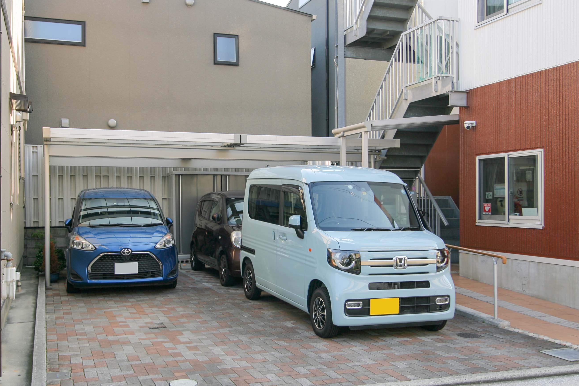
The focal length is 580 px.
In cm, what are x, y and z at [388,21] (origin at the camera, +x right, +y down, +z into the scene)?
(231, -399, 1341)

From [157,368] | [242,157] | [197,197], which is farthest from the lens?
[197,197]

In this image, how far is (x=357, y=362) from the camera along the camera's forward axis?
5749 mm

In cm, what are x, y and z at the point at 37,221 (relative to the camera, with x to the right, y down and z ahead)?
(-531, 61, 1217)

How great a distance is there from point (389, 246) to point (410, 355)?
1191 millimetres

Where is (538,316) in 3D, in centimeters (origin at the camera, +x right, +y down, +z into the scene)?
(344, 170, 787)

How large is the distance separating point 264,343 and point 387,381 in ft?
5.60

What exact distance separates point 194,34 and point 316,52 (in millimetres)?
4553

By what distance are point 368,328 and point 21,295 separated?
5483 mm

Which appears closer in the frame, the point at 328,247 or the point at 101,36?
the point at 328,247

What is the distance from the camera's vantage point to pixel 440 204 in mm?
14648

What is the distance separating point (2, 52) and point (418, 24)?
9025 millimetres

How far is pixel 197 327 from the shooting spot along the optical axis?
7.13 m

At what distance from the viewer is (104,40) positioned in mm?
14141

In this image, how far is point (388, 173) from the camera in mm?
7797

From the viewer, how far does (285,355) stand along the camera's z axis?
5.98 m

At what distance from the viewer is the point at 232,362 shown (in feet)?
18.6

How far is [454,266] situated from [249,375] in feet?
26.3

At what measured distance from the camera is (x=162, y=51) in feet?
48.1

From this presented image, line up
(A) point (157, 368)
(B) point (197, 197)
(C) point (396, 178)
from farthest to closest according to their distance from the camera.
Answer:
(B) point (197, 197), (C) point (396, 178), (A) point (157, 368)

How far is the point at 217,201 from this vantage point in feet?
35.5

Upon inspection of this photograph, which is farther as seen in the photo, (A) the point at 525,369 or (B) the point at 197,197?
(B) the point at 197,197

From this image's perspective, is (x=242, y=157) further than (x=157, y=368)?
Yes
